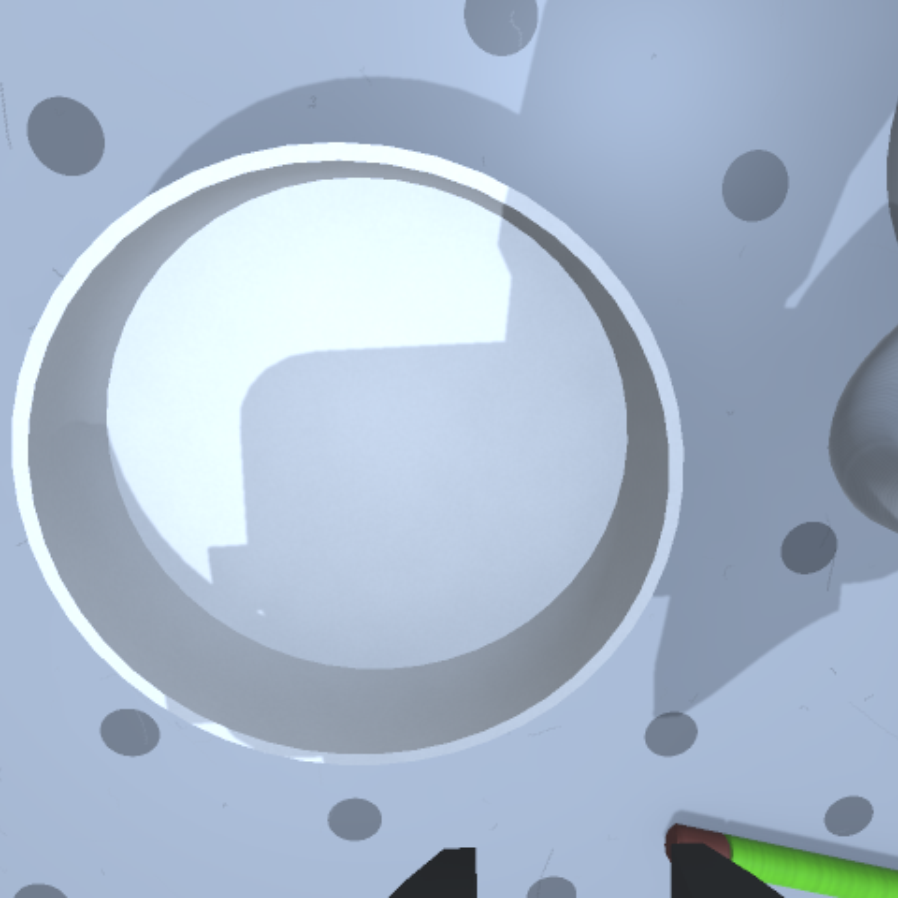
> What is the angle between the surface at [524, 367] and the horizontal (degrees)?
0
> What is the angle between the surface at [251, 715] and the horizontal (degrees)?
89
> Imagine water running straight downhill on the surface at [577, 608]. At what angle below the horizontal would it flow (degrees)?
84
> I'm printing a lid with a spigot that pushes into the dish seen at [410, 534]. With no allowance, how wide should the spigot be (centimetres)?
9.1
